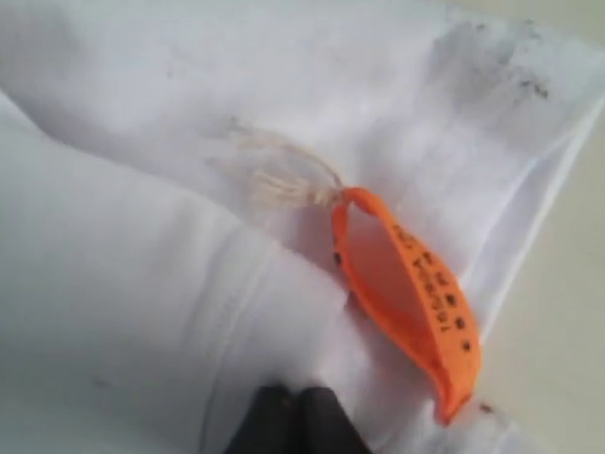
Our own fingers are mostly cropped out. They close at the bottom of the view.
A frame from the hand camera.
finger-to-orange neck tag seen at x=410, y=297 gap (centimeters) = 4
